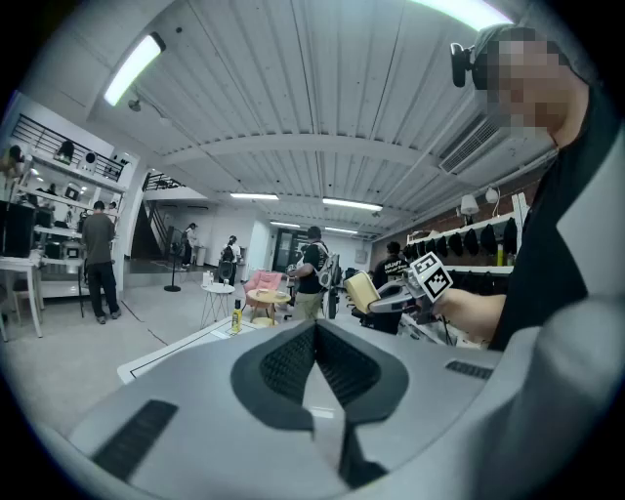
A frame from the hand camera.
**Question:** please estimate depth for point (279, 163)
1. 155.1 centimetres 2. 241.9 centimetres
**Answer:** 2

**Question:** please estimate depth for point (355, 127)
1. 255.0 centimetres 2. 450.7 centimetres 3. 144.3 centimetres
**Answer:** 3

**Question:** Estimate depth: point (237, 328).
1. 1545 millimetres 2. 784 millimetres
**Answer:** 2

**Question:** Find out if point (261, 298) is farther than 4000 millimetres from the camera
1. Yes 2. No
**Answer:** 2

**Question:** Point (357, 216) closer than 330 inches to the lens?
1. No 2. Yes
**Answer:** 2

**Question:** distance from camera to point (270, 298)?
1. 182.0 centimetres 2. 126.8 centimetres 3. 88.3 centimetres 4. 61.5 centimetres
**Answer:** 1

